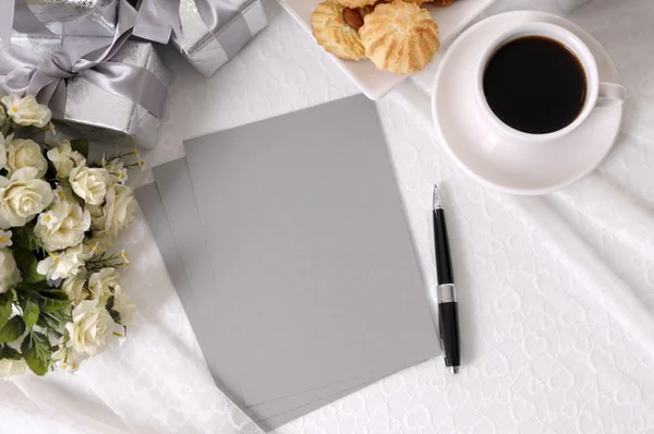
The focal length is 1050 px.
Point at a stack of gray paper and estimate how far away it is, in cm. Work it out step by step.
Pixel: (294, 260)
Endpoints: (252, 125), (334, 397)
Apparent size = √((334 − 252)² + (397 − 125)²) = 284 px
Real size ≈ 22.2 cm
Depth = focal length × real size / apparent size = 1050 × 22.2 / 284 = 82.1 cm
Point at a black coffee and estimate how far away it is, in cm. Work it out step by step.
Pixel: (535, 85)
Endpoints: (486, 67), (583, 103)
Apparent size = √((583 − 486)² + (103 − 67)²) = 103 px
Real size ≈ 7.2 cm
Depth = focal length × real size / apparent size = 1050 × 7.2 / 103 = 73.4 cm
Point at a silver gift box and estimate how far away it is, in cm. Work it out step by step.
Pixel: (114, 107)
Endpoints: (87, 136), (158, 56)
Apparent size = √((158 − 87)² + (136 − 56)²) = 107 px
Real size ≈ 8.0 cm
Depth = focal length × real size / apparent size = 1050 × 8.0 / 107 = 78.5 cm
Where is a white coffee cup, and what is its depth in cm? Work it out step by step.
Pixel: (586, 62)
Endpoints: (476, 69), (624, 89)
Apparent size = √((624 − 476)² + (89 − 69)²) = 149 px
Real size ≈ 10.2 cm
Depth = focal length × real size / apparent size = 1050 × 10.2 / 149 = 71.9 cm
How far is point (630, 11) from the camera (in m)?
0.80
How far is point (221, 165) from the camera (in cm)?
82.7
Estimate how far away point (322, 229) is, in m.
0.82
